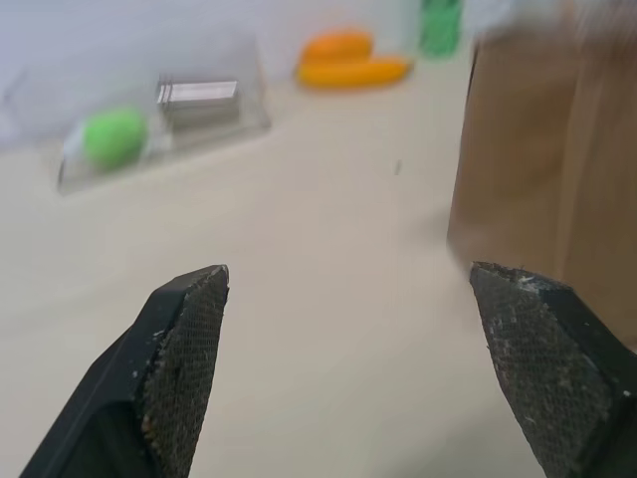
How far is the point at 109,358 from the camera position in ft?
0.210

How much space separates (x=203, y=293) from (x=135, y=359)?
24mm

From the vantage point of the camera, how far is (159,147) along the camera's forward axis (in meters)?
0.444

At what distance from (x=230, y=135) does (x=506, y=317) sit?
419 millimetres

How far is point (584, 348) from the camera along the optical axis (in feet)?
0.205

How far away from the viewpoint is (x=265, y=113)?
500mm

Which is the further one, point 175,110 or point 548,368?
point 175,110

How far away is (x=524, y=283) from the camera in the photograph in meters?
0.080

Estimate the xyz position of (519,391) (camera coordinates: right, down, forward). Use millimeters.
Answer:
(41, 31, 80)

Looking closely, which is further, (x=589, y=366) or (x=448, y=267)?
(x=448, y=267)

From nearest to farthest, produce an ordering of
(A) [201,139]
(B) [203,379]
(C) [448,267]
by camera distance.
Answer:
(B) [203,379] → (C) [448,267] → (A) [201,139]

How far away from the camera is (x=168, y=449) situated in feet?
0.210

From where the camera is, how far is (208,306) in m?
0.087

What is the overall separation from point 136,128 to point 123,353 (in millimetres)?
437

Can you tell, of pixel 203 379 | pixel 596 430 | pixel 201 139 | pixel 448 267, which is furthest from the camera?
pixel 201 139

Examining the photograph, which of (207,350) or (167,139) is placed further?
(167,139)

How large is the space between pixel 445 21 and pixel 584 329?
25.66 inches

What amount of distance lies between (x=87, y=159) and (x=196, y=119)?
0.130 meters

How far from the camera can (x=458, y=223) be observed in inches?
9.10

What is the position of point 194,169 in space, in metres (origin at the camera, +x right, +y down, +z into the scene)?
(-0.124, -0.072, 0.394)

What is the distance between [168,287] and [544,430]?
0.258ft

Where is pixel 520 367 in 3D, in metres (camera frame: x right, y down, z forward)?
(0.041, 0.026, 0.079)

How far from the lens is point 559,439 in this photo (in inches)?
2.63
